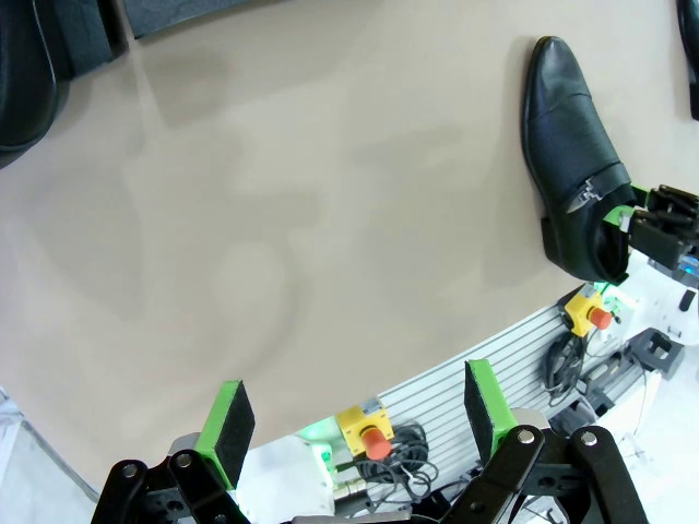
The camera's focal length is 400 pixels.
- How far is it from point <350, 383> over to the shoe at pixel <572, 164>?
a. 178 mm
b. 327 mm
- b.
- Nearer to camera: point <634, 320>, or the shoe at pixel <572, 164>?
a. point <634, 320>
b. the shoe at pixel <572, 164>
- b.
- Compare the depth of point <640, 117> and point <155, 80>; which is closer to the camera?
a. point <640, 117>
b. point <155, 80>
- b.
- I'm trying to tell which is farther from the camera, point <392, 293> or point <441, 98>.
a. point <441, 98>
b. point <392, 293>
- b.
- How far is point <42, 357> from me, looking through this camera?
a. 280 mm
b. 392 mm
- a.
- depth from camera for point <350, 383>
a. 414 mm
b. 251 mm
- a.
